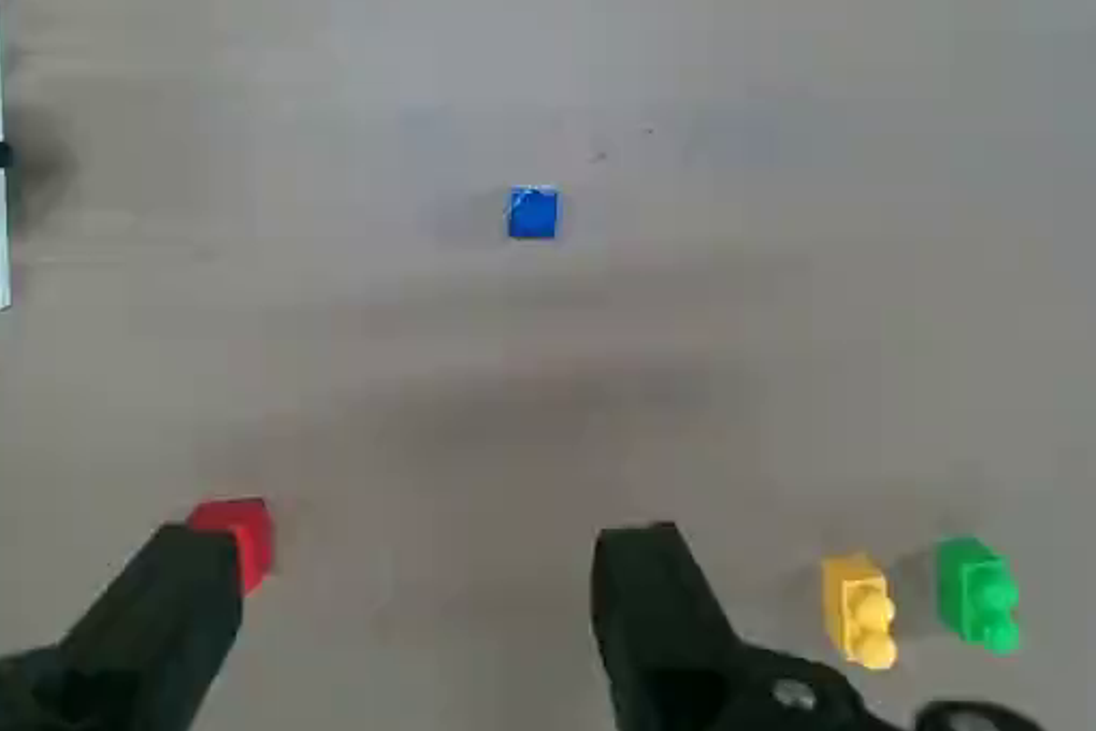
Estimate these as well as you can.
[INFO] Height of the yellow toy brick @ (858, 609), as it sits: 1.8 inches
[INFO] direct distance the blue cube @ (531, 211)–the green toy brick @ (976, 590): 16.2 inches
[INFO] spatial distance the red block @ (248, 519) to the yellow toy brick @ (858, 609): 17.0 inches
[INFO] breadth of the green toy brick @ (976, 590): 2.1 inches
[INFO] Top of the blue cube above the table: 1.4 inches
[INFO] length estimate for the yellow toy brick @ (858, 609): 2.9 inches
